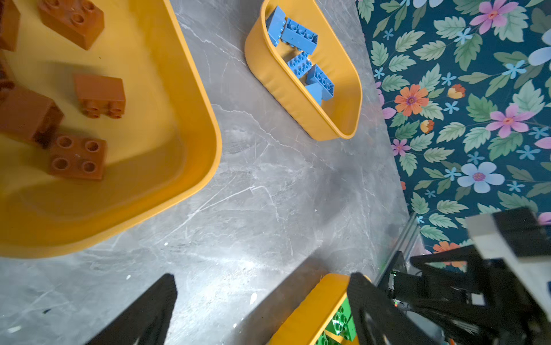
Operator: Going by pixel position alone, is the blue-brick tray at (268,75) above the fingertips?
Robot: Yes.
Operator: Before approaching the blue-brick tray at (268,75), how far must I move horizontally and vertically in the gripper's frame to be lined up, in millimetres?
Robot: Aligning the claw with the blue-brick tray at (268,75) in the end effector's frame takes 10 millimetres right and 82 millimetres up.
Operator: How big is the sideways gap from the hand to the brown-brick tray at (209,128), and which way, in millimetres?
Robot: With respect to the gripper tips, the lateral displacement of the brown-brick tray at (209,128) is 52 millimetres left.
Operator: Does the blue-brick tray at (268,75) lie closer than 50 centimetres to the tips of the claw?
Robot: Yes.
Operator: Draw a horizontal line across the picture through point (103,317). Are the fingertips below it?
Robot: No.
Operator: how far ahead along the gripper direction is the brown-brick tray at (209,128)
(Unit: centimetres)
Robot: The brown-brick tray at (209,128) lies ahead of the gripper tips, along the gripper axis, by 12.6 centimetres.
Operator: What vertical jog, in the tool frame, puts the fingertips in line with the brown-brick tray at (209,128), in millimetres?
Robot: In the gripper's frame, the vertical correction needed to align with the brown-brick tray at (209,128) is 41 millimetres up.
